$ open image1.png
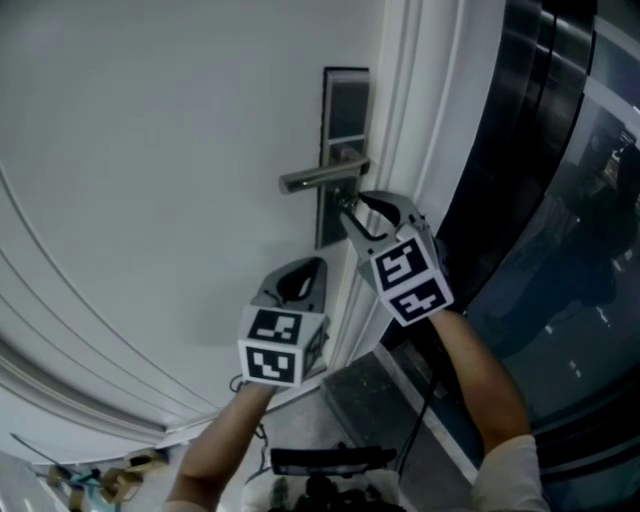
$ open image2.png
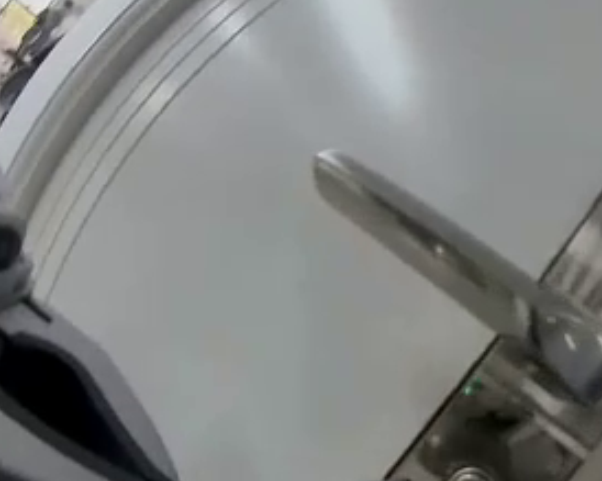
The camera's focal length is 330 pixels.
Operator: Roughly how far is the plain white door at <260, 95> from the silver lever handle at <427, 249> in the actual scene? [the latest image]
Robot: 10 inches.
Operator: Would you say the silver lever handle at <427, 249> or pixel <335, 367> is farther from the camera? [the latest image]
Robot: Pixel <335, 367>.
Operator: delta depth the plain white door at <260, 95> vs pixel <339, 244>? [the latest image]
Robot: 4 inches.
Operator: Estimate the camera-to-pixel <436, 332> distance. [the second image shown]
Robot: 6 inches.
